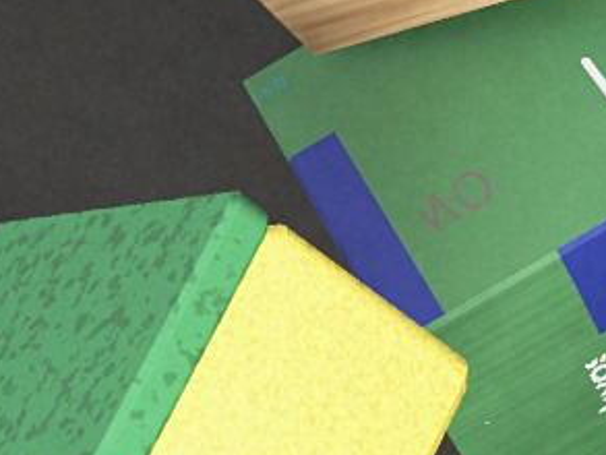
Prompt: Looking at this photo, what's the depth of point (x=340, y=183)?
A: 14 in
B: 7 in
Response: A

Prompt: In the actual world, point (x=139, y=253) is how far from point (x=340, y=183)?
A: 6 in
B: 3 in
Response: B

Prompt: How far off is point (x=354, y=249) from whoever took this picture?
A: 14 in
B: 8 in
C: 24 in
Response: A

